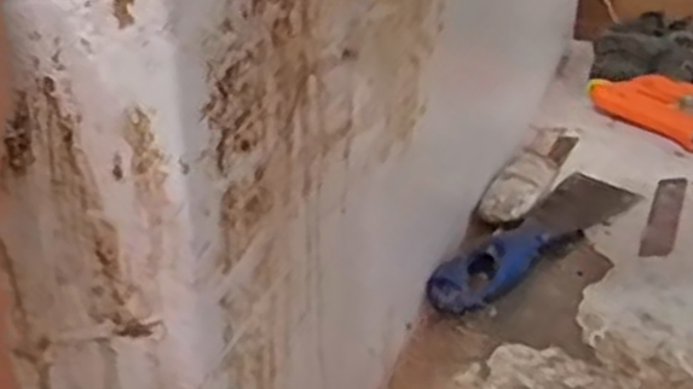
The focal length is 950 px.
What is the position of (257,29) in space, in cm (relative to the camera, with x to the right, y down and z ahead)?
(-2.3, -4.2, 24.1)

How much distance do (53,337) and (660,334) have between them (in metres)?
0.34

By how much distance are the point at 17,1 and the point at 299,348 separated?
0.17 m

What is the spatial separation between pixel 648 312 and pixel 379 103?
225mm

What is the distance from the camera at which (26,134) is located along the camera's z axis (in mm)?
207

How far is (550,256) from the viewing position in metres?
0.54

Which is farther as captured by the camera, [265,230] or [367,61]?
[367,61]

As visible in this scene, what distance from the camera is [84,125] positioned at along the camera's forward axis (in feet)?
0.69

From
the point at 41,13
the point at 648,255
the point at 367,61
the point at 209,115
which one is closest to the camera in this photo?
the point at 41,13

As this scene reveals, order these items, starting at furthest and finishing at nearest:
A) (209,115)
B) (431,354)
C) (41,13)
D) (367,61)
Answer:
(431,354)
(367,61)
(209,115)
(41,13)

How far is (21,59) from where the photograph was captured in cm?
19.8

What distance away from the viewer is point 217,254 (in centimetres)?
24.6

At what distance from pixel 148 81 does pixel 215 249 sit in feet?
0.18

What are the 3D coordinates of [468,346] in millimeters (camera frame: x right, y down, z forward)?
(61, 75, 474)

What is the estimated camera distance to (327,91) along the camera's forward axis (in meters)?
0.30

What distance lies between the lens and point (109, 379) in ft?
0.81

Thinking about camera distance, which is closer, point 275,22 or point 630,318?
point 275,22

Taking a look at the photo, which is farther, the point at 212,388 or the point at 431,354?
the point at 431,354

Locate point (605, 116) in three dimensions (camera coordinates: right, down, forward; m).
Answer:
(0.188, -0.057, 0.688)

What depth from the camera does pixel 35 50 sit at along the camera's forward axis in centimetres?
19.8

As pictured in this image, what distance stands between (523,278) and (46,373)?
32.8cm

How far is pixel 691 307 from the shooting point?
49.8 cm

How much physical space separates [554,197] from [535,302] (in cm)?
10.4
